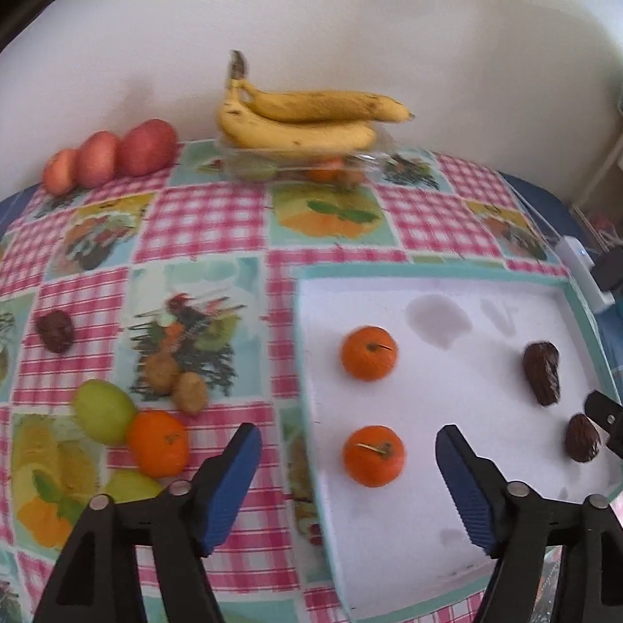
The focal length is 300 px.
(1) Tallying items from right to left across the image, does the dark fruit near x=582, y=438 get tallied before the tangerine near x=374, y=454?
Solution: yes
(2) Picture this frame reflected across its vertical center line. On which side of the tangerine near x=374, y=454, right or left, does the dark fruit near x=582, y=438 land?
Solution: left
